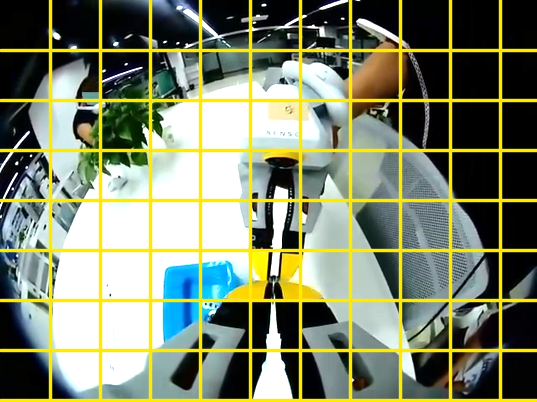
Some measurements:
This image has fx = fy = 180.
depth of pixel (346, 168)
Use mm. Around 402 millimeters
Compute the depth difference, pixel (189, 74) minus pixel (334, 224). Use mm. Around 4160 millimeters
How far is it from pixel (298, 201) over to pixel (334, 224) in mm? Around 188 millimeters
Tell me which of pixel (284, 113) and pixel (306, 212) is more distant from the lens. Pixel (306, 212)
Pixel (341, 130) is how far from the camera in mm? Around 373 millimeters
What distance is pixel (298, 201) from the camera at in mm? Around 165 millimeters
